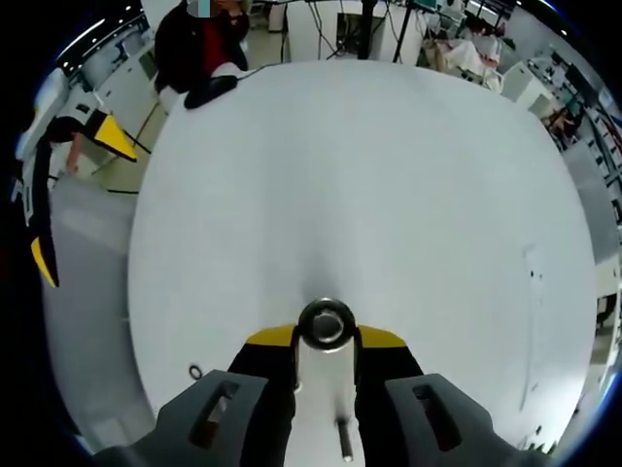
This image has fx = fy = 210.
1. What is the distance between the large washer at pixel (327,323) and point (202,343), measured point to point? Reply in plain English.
Estimated: 15 cm.
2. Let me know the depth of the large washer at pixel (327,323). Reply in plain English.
Looks like 12 cm.
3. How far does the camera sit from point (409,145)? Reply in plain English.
24 cm or so.
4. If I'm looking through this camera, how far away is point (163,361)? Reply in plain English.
It's 16 cm away.
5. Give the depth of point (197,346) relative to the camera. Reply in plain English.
About 17 cm.
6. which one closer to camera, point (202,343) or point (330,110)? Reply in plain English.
Point (202,343), it seems.
